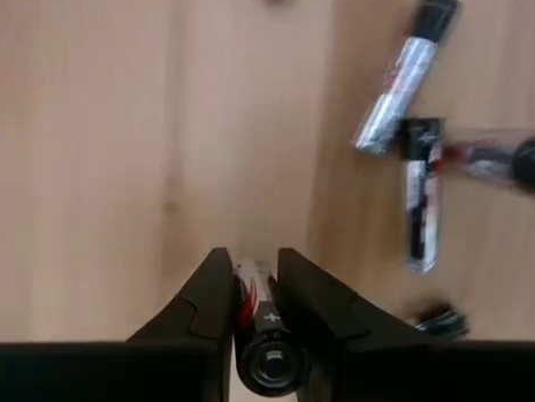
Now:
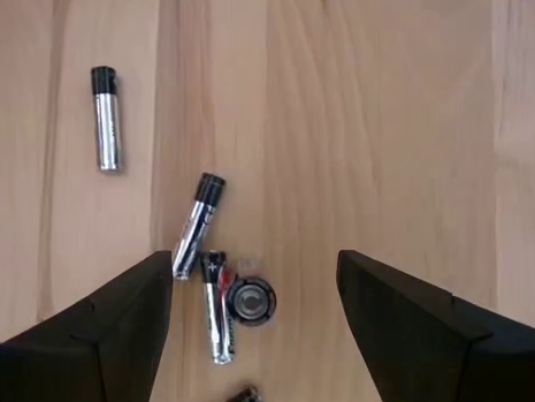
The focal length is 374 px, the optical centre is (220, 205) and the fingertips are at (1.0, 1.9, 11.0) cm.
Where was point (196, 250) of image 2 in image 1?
[402, 112]
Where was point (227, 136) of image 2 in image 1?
out of view
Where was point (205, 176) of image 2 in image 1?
out of view
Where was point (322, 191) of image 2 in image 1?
out of view
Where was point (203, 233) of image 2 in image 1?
[414, 87]
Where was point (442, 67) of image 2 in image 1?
out of view
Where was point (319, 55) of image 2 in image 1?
out of view
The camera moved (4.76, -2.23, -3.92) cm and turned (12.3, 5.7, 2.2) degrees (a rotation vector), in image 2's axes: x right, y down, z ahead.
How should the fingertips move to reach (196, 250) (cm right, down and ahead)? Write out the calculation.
In image 1: (402, 112)
Lens distortion: small
Without the rotation = (402, 112) rotated by (-12.3, -5.7, -2.2) degrees = (351, 191)
Parallax in x = 351 - 196 = 155 px
Pixels from centre = 351 - 220 = 131 px
Depth = (focal length * move right - pixels from centre * move ahead) / parallax = (374 * 4.76 - 131 * (-3.92)) / 155 = (1780.24 - (-513.52)) / 155 = 2293.76 / 155 = 14.8 cm
Right of the camera = (x - centre x) * depth / focal length = (196 - 220) * 14.8 / 374 = -0.9 cm
Down from the camera = (y - centre y) * depth / focal length = (250 - 205) * 14.8 / 374 = 1.8 cm
Offset = (right, down, depth) - fingertips = (-0.9, 1.8, 14.8) - (1.0, 1.9, 11.0) = (-1.9, -0.1, 3.8) cm
Between the fingers? no
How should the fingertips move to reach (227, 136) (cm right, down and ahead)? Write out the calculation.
In image 1: out of view, so can't triangulate
Depth by eye ≈ 15.6 cm
Right of the camera = (x - centre x) * depth / focal length = (227 - 220) * 15.6 / 374 = 0.3 cm
Down from the camera = (y - centre y) * depth / focal length = (136 - 205) * 15.6 / 374 = -2.9 cm
Offset = (right, down, depth) - fingertips = (0.3, -2.9, 15.6) - (1.0, 1.9, 11.0) = (-0.7, -4.8, 4.6) cm
Between the fingers? no
